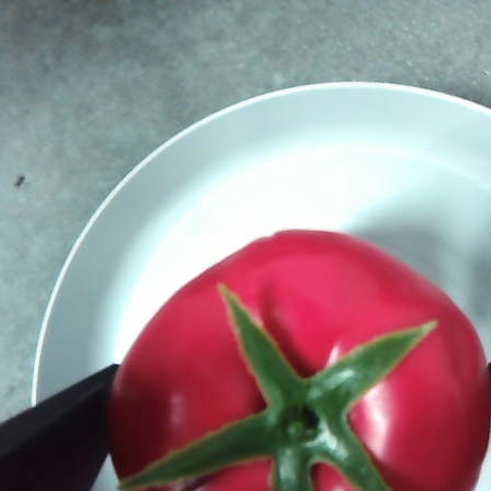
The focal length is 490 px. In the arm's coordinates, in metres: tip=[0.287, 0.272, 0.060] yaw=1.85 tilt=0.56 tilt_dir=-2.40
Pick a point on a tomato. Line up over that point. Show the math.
Tomato: pixel (308, 358)
Going straight down, the gripper lands at: (309, 377)
Offset right in the image ≈ 0.009 m
Offset up in the image ≈ 0.008 m
Image right, in the arm's axes = (cos(yaw), sin(yaw)) = (cos(1.85), sin(1.85)) = (-0.276, 0.961)
Image up, in the arm's axes = (-sin(yaw), cos(yaw)) = (-0.961, -0.276)
Move = offset right * image right + offset up * image up = 0.009 * (-0.276, 0.961) + 0.008 * (-0.961, -0.276) = (-0.010, 0.006) m
New position = tip + move = (0.287, 0.272) + (-0.010, 0.006) = (0.277, 0.278) m
Distance to move = sqrt((-0.010)^2 + 0.006^2) = 0.012 m
Lined up already (within 0.02 m)? 0.012 < 0.02, so yes
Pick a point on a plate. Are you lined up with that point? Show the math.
Plate: pixel (168, 163)
Going straight down, the gripper lands at: (309, 377)
Offset right in the image ≈ -0.050 m
Offset up in the image ≈ 0.063 m
Image right, in the arm's axes = (cos(yaw), sin(yaw)) = (cos(1.85), sin(1.85)) = (-0.276, 0.961)
Image up, in the arm's axes = (-sin(yaw), cos(yaw)) = (-0.961, -0.276)
Move = offset right * image right + offset up * image up = -0.050 * (-0.276, 0.961) + 0.063 * (-0.961, -0.276) = (-0.047, -0.065) m
New position = tip + move = (0.287, 0.272) + (-0.047, -0.065) = (0.240, 0.207) m
Distance to move = sqrt((-0.047)^2 + (-0.065)^2) = 0.080 m
Lined up (within 0.02 m)? 0.080 >= 0.02, so no
